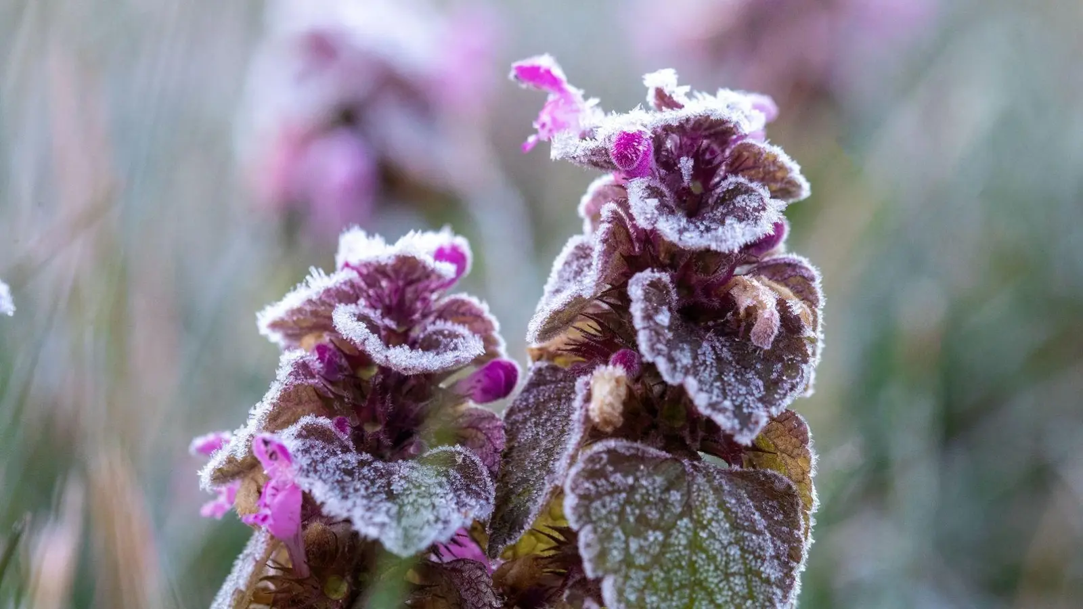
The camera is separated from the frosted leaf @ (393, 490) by 0.08 metres.
